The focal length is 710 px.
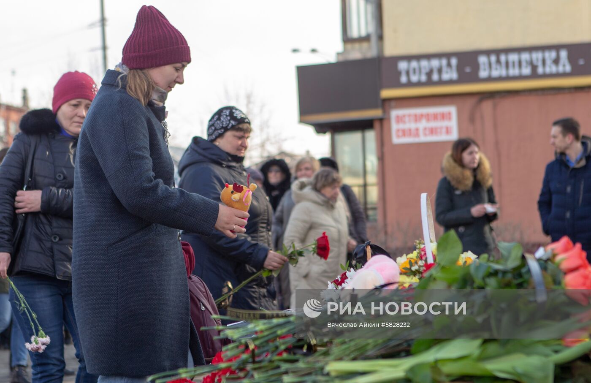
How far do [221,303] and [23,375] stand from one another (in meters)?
2.27

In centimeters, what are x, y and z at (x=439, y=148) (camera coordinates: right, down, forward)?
(312, -92, 1528)

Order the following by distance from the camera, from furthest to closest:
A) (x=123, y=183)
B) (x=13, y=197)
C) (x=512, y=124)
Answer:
(x=512, y=124) → (x=13, y=197) → (x=123, y=183)

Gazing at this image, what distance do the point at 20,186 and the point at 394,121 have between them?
12170 mm

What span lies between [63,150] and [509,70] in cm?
1236

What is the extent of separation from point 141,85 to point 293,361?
131 cm

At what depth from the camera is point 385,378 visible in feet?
5.03

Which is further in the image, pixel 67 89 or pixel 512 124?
pixel 512 124

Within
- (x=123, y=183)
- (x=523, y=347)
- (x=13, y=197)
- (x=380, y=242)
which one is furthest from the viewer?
(x=380, y=242)

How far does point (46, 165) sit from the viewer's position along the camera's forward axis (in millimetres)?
3838

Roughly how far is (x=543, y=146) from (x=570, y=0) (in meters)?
3.10

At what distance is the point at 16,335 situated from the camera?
5.66 metres

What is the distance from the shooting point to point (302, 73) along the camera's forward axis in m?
15.5

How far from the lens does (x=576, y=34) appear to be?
14781 millimetres

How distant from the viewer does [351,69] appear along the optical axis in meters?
15.1

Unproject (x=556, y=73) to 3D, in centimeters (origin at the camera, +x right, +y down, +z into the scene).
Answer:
(532, -241, 1444)

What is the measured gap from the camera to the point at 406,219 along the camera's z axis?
15.3m

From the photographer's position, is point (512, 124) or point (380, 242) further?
point (512, 124)

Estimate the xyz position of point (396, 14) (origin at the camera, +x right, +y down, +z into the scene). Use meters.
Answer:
(2.19, -3.85, 15.40)

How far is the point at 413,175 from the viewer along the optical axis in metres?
15.4

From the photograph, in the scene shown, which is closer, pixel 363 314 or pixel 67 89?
pixel 363 314

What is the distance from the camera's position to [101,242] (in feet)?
8.23

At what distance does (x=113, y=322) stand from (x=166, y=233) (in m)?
0.38
